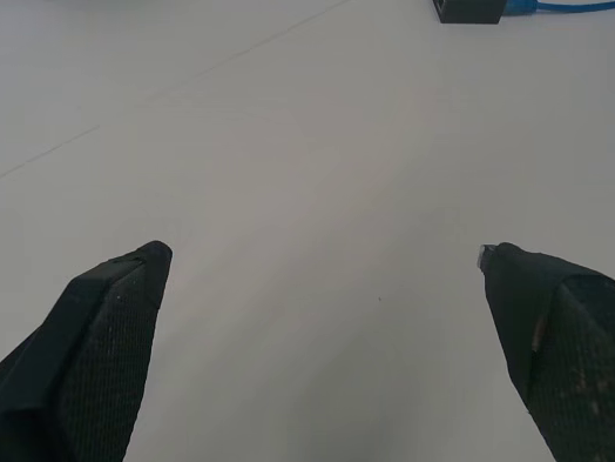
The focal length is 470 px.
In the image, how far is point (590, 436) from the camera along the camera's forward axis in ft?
0.220

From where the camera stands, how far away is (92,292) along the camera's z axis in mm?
70

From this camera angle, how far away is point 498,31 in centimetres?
34.1

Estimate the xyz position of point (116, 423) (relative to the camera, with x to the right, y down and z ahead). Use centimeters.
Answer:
(-3.0, 3.0, 7.2)

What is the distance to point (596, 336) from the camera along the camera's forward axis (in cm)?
6.6

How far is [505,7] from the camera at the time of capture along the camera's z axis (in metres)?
0.337

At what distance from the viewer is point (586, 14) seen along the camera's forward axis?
1.181 feet

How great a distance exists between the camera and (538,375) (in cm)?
7.9

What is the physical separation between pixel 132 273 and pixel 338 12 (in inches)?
12.39

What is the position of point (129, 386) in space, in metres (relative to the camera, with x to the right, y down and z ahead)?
(-0.030, 0.026, 0.077)

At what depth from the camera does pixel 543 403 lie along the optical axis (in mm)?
78

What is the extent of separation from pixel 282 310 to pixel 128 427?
0.115m

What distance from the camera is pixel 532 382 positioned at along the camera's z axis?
0.267 feet

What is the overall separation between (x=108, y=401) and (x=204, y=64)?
26.9cm

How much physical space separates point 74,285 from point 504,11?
1.222 ft

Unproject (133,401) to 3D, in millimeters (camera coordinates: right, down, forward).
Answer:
(-30, 30, 79)
